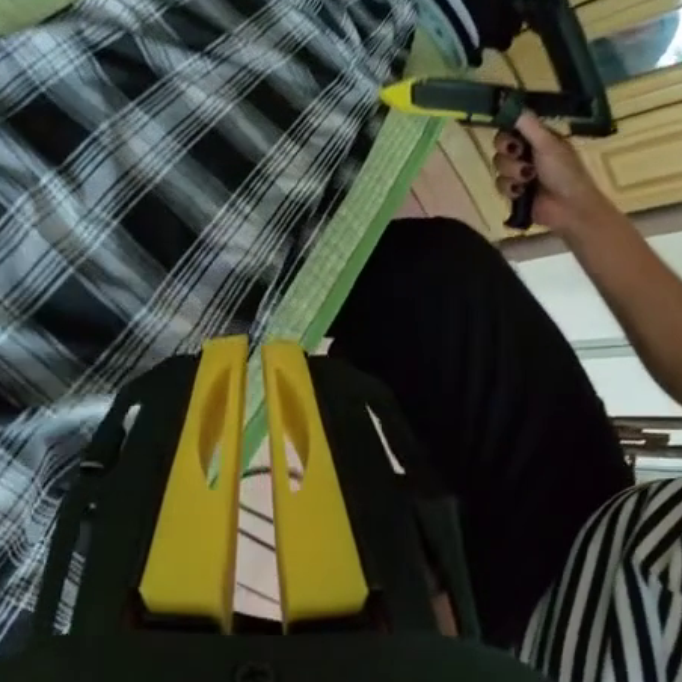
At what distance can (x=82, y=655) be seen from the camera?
4.0 centimetres

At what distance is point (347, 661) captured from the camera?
48 millimetres

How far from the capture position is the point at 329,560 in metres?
0.067

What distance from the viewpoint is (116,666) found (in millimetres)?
41

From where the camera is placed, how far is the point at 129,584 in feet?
0.183

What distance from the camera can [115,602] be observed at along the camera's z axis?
53 millimetres

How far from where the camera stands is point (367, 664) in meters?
0.048

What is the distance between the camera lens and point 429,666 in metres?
0.048

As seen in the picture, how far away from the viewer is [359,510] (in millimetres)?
76

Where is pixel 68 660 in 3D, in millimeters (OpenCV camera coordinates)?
(-34, 44, 39)
